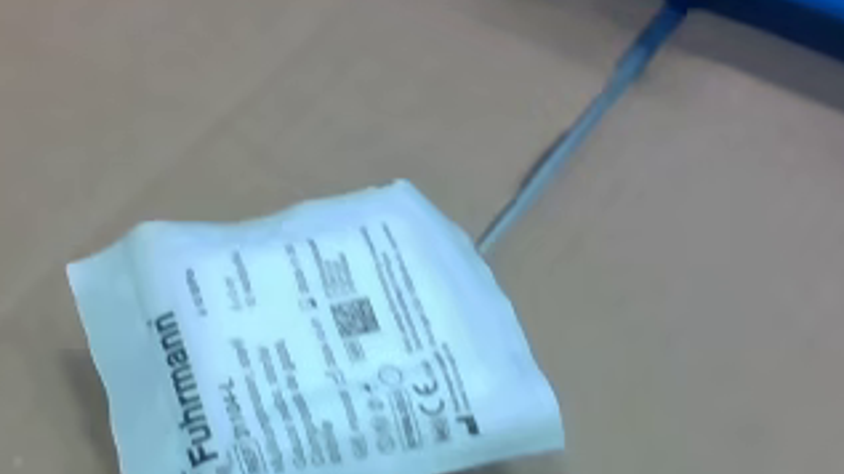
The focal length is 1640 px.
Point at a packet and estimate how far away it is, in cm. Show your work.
Position in the image: (307, 358)
Endpoints: (107, 397), (510, 298)
Apparent span = √((510 - 107)² + (397 - 298)²) = 415 px
Real span ≈ 8.4 cm
Depth = focal length · real span / apparent span = 1640 · 8.4 / 415 = 33.2 cm
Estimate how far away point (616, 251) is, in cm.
39.1
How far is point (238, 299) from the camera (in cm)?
32.7
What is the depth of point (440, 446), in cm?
31.6
